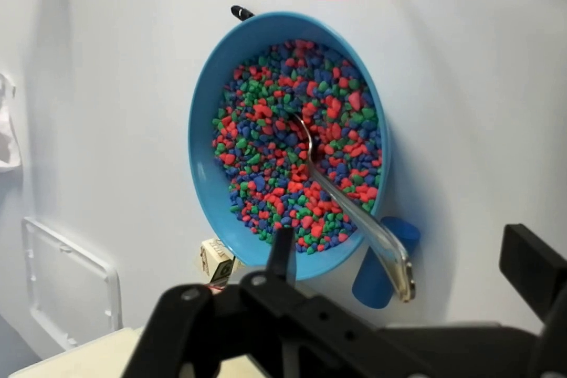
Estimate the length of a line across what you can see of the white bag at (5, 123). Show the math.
True span ≈ 17.8 cm
Edge pixels: (5, 75), (5, 171)
Span in pixels = 171 - 75 = 96 px
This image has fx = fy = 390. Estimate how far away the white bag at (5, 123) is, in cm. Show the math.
Depth = focal length × true span / span in pixels = 390 × 17.8 / 96 = 72.3 cm
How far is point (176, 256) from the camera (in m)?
0.469
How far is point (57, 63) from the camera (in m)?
0.588
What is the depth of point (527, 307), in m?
0.240
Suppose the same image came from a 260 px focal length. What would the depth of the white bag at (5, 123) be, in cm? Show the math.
Depth = focal length × true span / span in pixels = 260 × 17.8 / 96 = 48.2 cm
